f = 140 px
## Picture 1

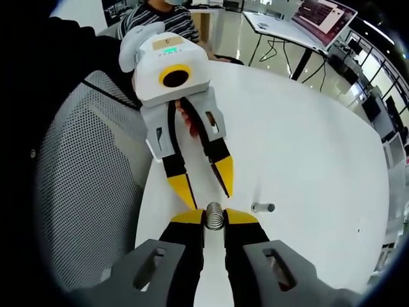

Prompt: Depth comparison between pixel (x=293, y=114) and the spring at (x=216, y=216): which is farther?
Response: Pixel (x=293, y=114).

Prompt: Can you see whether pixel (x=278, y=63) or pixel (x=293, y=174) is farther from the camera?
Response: Pixel (x=278, y=63).

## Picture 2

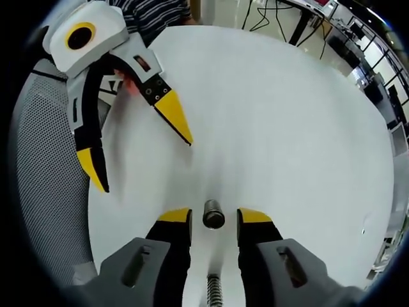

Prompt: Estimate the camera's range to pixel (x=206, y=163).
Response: Roughly 14.9cm.

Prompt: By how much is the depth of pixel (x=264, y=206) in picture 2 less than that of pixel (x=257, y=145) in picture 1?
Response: 11.0cm.

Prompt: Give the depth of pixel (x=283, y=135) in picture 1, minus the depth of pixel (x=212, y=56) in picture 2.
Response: 6.1cm.

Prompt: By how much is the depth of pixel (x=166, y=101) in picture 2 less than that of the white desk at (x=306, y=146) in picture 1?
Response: 14.7cm.

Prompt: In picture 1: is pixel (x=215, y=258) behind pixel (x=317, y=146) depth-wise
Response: No.

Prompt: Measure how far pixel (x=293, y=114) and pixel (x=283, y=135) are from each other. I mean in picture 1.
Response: Roughly 8.2cm.

